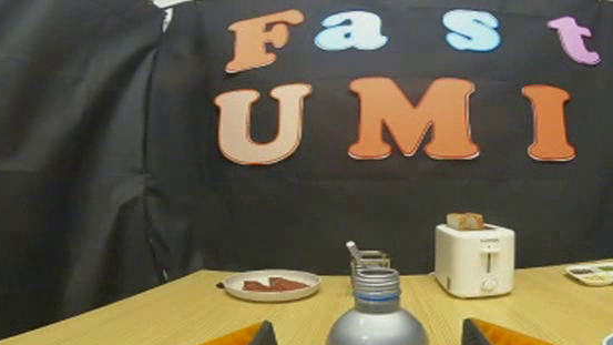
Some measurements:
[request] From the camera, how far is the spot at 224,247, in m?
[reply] Around 0.860 m
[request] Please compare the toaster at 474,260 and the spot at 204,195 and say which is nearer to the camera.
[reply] The toaster at 474,260
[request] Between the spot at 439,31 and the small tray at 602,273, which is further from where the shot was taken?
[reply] The spot at 439,31
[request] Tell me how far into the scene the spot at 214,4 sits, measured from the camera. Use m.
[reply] Around 0.963 m
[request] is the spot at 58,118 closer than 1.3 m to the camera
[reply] Yes
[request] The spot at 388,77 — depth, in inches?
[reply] Around 32.2 in
